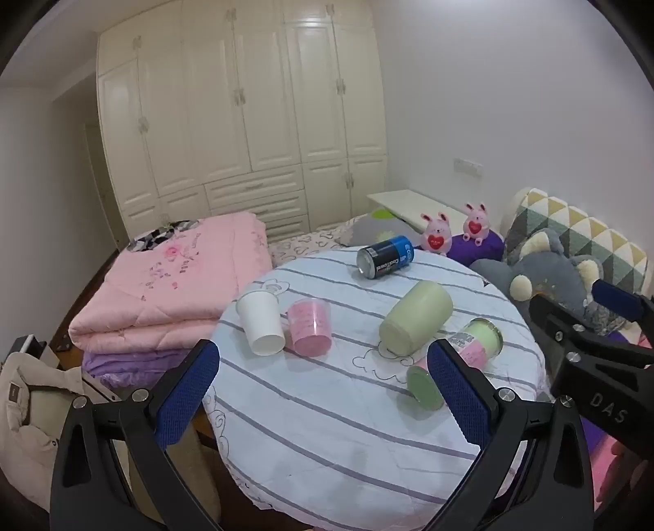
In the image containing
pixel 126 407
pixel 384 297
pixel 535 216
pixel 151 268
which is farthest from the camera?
pixel 151 268

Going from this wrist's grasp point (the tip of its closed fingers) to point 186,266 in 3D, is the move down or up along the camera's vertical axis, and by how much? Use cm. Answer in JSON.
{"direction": "up", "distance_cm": 4.3}

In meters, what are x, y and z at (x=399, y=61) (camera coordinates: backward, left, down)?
(-1.373, -0.595, -1.592)

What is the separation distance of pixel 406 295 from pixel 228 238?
105.5 cm

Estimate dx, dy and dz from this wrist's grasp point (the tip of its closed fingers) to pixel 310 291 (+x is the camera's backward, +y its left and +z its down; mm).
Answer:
(-354, 21, 9)

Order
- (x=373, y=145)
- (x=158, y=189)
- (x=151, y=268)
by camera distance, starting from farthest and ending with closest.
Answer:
(x=373, y=145)
(x=158, y=189)
(x=151, y=268)

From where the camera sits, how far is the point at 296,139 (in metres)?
1.773

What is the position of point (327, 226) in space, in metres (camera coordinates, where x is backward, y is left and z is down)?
(-2.189, -0.045, -0.372)

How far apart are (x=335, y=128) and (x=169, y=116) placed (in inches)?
52.31

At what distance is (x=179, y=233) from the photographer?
1237mm

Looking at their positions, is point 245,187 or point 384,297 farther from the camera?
point 245,187

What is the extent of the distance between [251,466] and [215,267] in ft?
2.793

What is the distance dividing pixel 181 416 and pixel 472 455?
0.293 meters

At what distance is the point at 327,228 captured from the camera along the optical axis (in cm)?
215.1

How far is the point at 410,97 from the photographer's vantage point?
1459 millimetres

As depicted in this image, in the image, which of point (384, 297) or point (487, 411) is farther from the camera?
point (384, 297)

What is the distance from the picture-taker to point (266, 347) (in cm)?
34.7

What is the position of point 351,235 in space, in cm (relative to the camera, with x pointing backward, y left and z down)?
(-146.2, -17.1, -19.6)

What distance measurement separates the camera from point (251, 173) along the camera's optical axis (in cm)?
179.7

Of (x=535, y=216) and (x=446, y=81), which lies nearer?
(x=535, y=216)

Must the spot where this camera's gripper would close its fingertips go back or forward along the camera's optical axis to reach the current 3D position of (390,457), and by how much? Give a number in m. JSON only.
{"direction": "forward", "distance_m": 0.079}

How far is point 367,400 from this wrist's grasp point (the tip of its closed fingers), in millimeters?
206

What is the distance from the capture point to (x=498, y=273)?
0.743 m

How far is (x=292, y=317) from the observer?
36.1cm

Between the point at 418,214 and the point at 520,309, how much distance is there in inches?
35.91

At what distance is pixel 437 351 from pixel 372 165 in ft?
7.237

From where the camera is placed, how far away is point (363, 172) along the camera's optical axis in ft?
6.764
